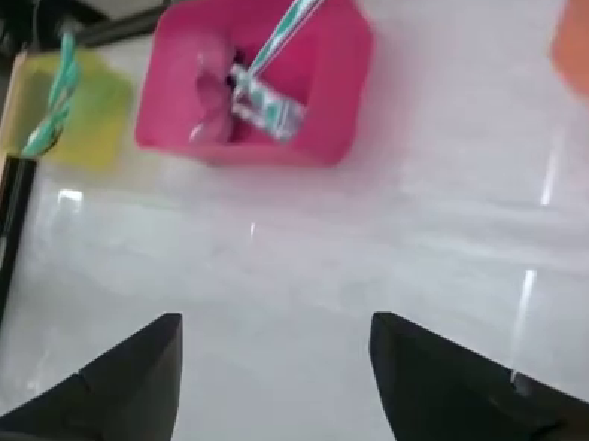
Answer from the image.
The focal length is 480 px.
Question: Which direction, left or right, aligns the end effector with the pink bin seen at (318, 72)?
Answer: right

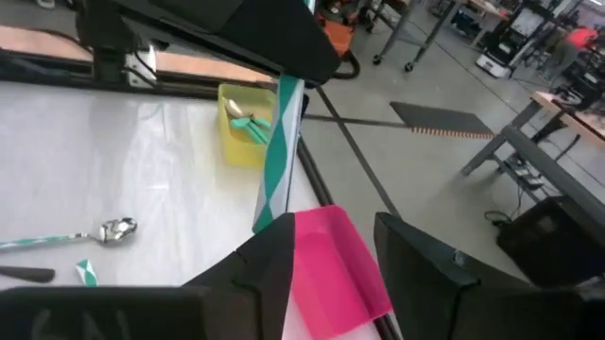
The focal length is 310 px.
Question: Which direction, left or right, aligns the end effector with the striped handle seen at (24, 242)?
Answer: left

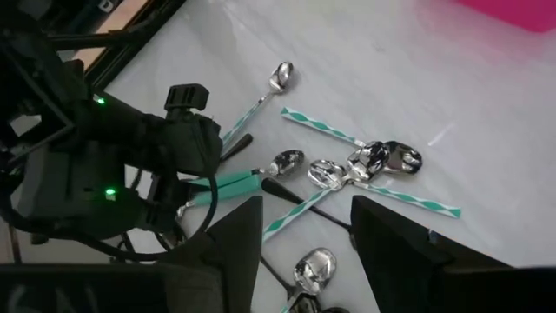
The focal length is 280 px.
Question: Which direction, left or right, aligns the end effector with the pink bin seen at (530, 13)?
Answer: right

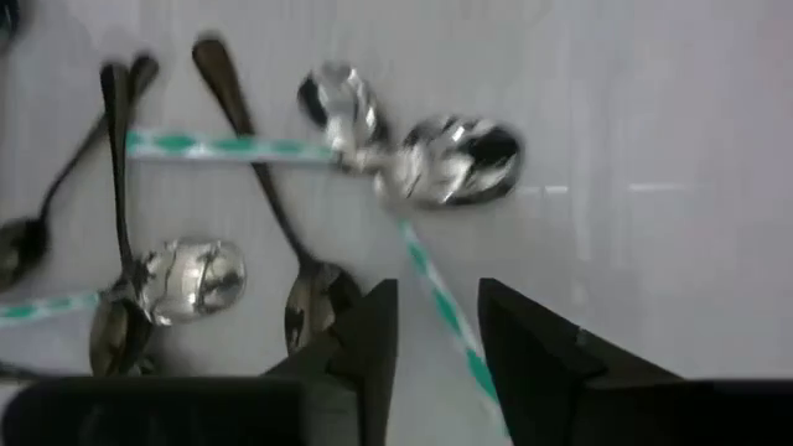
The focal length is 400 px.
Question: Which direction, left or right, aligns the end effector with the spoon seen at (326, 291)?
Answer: left

